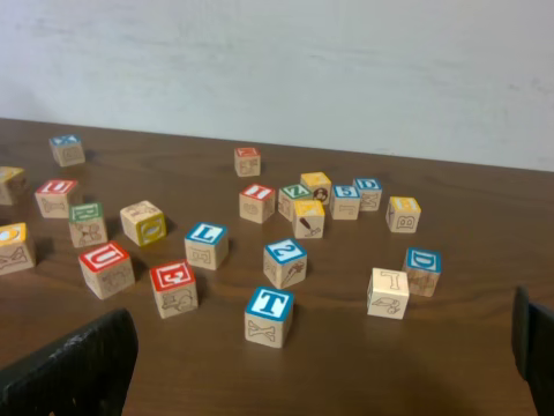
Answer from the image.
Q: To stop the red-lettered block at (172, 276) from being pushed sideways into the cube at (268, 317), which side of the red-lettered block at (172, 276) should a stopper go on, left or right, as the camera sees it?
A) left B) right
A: B
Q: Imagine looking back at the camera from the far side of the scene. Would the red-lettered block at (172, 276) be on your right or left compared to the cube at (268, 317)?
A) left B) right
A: B
